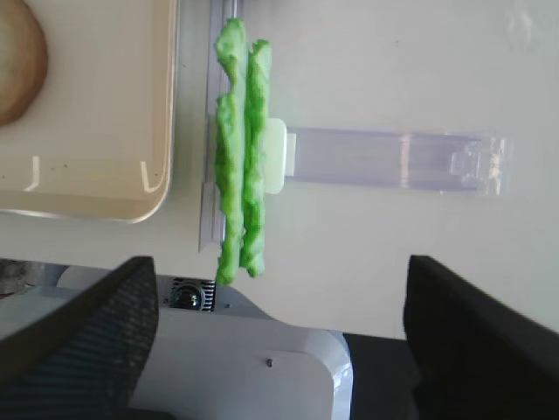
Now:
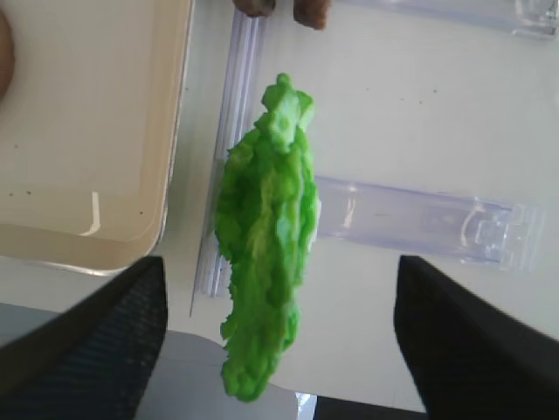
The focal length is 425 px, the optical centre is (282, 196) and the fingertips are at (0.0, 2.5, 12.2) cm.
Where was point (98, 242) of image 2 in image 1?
[120, 202]
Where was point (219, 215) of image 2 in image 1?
[217, 166]
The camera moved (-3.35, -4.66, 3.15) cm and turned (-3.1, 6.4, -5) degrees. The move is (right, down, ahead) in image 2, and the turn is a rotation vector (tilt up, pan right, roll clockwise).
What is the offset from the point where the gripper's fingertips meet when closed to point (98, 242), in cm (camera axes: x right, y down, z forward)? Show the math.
In image 1: (120, 202)
Lens distortion: small
Without the rotation = (120, 202) rotated by (3.1, -6.4, 5) degrees = (64, 162)
Parallax in y = 162 - 242 = -80 px
Pixels from centre = 162 - 196 = -34 px
Depth = (focal length · move down - pixels from centre · move ahead) / parallax = (425 · (-4.66) - (-34) · 3.15) / (-80) = (-1980.5 - (-107.1)) / (-80) = -1873.4 / (-80) = 23.4 cm
Right of the camera = (x - centre x) · depth / focal length = (98 - 282) · 23.4 / 425 = -10.1 cm
Down from the camera = (y - centre y) · depth / focal length = (242 - 196) · 23.4 / 425 = 2.5 cm
Offset = (right, down, depth) - fingertips = (-10.1, 2.5, 23.4) - (0.0, 2.5, 12.2) = (-10.1, 0.0, 11.2) cm
Is that point where the fingertips would close? no
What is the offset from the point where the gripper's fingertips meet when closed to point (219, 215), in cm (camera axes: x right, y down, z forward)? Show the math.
In image 1: (217, 166)
Lens distortion: small
Without the rotation = (217, 166) rotated by (3.1, -6.4, 5) degrees = (171, 134)
Parallax in y = 134 - 215 = -81 px
Pixels from centre = 134 - 196 = -62 px
Depth = (focal length · move down - pixels from centre · move ahead) / parallax = (425 · (-4.66) - (-62) · 3.15) / (-81) = (-1980.5 - (-195.3)) / (-81) = -1785.2 / (-81) = 22.0 cm
Right of the camera = (x - centre x) · depth / focal length = (219 - 282) · 22.0 / 425 = -3.3 cm
Down from the camera = (y - centre y) · depth / focal length = (215 - 196) · 22.0 / 425 = 1.0 cm
Offset = (right, down, depth) - fingertips = (-3.3, 1.0, 22.0) - (0.0, 2.5, 12.2) = (-3.3, -1.5, 9.8) cm
Is that point where the fingertips would close? no
